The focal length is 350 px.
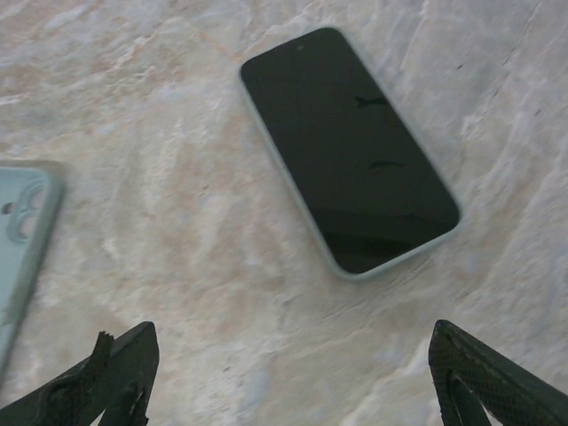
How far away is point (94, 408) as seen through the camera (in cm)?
6.6

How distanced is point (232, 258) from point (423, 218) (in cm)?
10.0

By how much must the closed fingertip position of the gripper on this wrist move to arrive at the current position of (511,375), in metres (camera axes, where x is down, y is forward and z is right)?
(-0.005, -0.031, 0.039)

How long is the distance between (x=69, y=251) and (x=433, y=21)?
265 millimetres

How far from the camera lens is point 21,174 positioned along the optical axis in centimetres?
21.5

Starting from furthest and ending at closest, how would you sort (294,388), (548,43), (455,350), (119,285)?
(548,43) → (119,285) → (294,388) → (455,350)

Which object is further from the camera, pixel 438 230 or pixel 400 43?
pixel 400 43

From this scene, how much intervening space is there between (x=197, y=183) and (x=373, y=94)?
0.113 meters

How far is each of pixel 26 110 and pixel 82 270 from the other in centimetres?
12.6

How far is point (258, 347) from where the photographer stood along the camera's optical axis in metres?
0.170

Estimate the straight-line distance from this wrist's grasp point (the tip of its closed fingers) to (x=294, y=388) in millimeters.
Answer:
82

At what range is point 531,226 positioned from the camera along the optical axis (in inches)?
6.94

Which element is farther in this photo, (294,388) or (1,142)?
(1,142)

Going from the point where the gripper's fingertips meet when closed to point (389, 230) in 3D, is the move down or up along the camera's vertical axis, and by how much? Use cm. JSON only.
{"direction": "up", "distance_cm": 2.6}

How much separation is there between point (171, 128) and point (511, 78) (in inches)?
8.21

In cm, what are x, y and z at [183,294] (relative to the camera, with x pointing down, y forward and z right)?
(4.2, 18.2, -5.5)

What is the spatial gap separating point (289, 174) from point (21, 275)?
0.529 feet

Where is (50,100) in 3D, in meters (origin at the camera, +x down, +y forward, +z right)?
(-0.077, 0.233, -0.161)

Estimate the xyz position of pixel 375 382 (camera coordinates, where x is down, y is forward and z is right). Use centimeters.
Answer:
(7.8, 16.0, 4.1)

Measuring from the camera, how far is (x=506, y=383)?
6.2 cm

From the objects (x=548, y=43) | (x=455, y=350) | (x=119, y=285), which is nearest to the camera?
(x=455, y=350)

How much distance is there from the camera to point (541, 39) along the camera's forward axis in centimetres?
21.3

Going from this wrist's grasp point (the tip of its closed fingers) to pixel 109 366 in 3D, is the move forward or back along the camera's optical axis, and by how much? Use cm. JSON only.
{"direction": "back", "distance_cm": 2.4}

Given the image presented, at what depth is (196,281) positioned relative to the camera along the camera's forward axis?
0.183 m

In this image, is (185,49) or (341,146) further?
(185,49)

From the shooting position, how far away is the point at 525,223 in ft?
0.581

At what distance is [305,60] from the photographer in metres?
0.209
